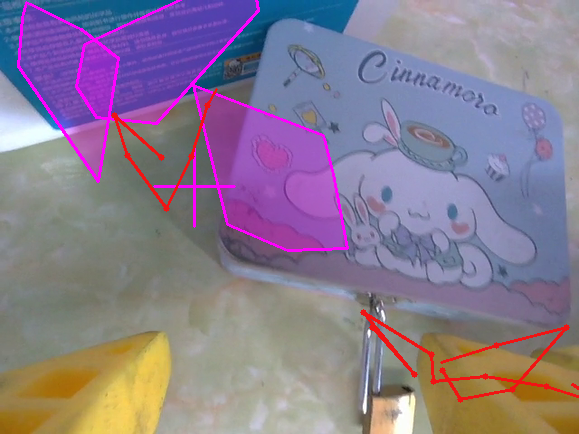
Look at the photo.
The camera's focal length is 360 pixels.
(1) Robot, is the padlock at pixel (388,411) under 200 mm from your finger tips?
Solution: yep
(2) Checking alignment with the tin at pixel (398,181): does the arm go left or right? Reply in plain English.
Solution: Easy: right.
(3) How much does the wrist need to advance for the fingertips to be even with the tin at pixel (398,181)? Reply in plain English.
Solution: It's 89 mm.
